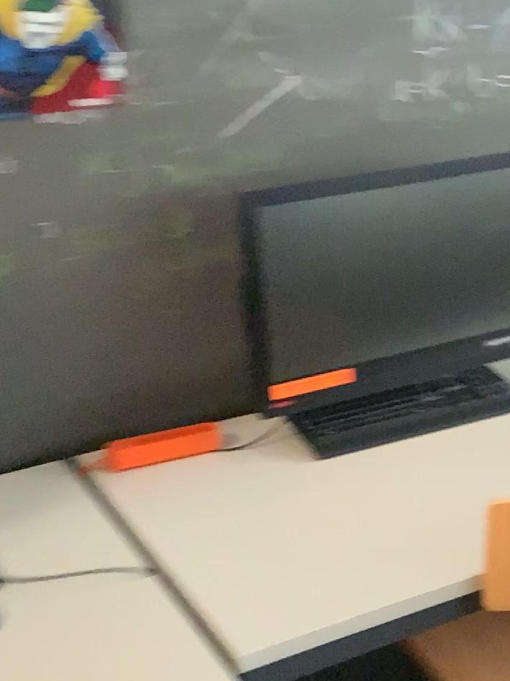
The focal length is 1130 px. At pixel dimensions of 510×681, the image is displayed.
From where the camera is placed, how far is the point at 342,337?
1.97 meters

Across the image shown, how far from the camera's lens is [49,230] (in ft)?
6.29

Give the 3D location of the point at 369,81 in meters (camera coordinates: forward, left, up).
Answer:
(2.09, -0.21, 0.48)

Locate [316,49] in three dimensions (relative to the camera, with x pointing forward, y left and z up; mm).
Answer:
(2027, -110, 522)

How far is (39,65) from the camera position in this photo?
1829 mm

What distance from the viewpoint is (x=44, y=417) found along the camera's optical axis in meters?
2.01

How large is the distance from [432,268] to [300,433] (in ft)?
1.24

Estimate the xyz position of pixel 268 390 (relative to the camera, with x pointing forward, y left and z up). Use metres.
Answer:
(1.98, -0.02, -0.09)

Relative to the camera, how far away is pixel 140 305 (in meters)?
2.03

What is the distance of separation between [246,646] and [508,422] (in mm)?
782

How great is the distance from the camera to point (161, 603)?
1.54 meters

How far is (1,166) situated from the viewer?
6.09ft

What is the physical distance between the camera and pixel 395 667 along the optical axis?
8.21 ft

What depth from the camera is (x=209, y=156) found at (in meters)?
2.00
